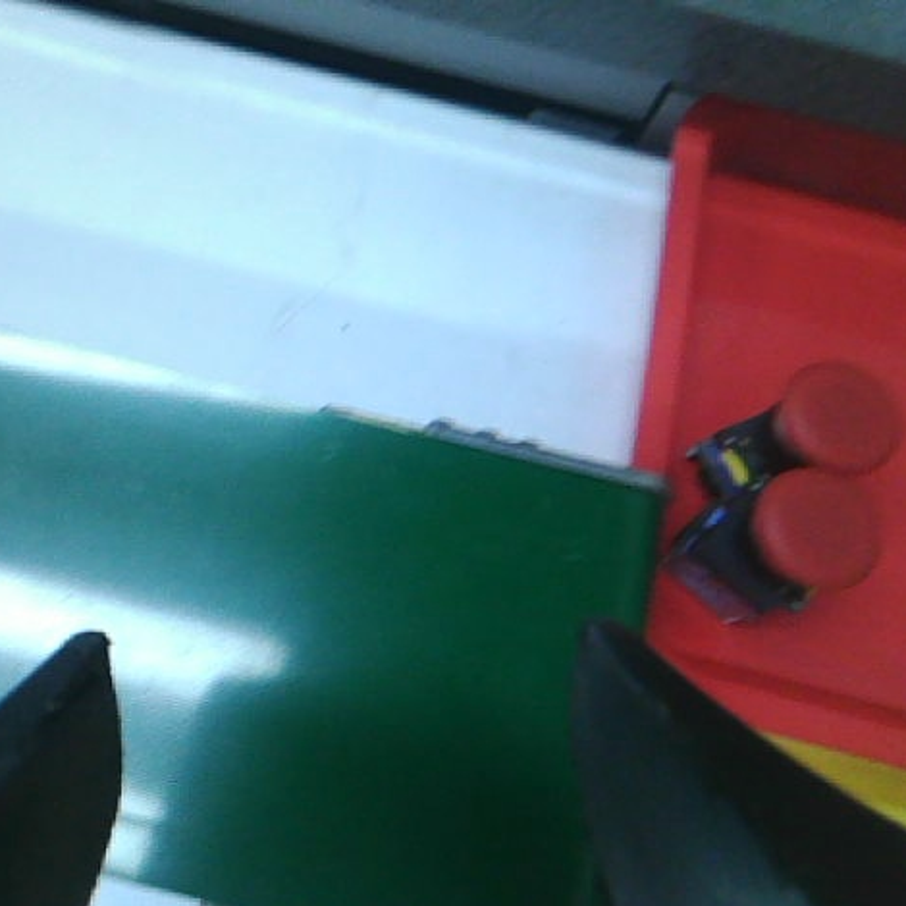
Q1. Do you disagree or agree: the gripper isn't to the left of the red button @ (816, 531) in the wrist camera image.
A1. Disagree

Q2. On which side should I place a label so it stays clear of the red button @ (816, 531), left or right?
A2. Left

